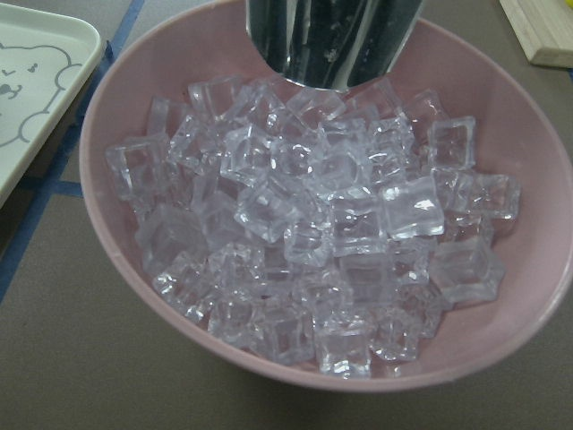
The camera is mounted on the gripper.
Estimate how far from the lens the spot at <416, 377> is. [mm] 125mm
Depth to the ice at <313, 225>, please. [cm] 18.8cm
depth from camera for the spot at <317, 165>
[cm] 19.5cm
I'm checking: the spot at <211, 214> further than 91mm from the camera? yes
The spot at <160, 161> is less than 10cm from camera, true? no
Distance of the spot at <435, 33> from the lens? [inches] 8.7in
